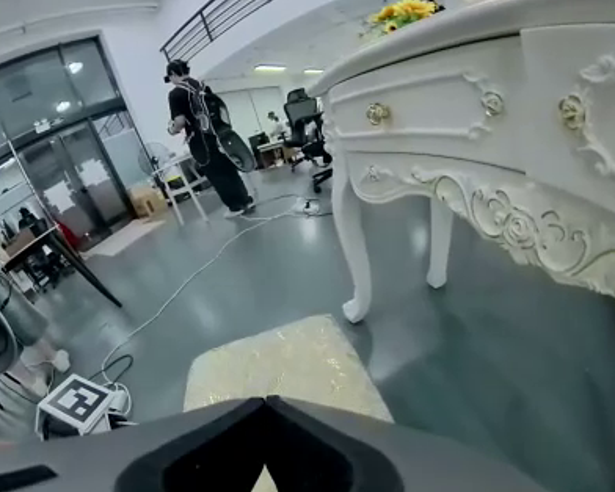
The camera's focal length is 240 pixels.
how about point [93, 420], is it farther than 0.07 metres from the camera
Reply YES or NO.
YES

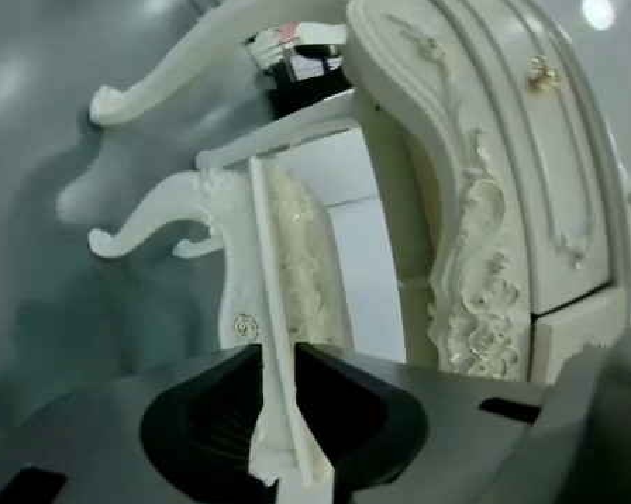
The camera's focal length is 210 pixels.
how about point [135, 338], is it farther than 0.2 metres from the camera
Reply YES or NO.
YES

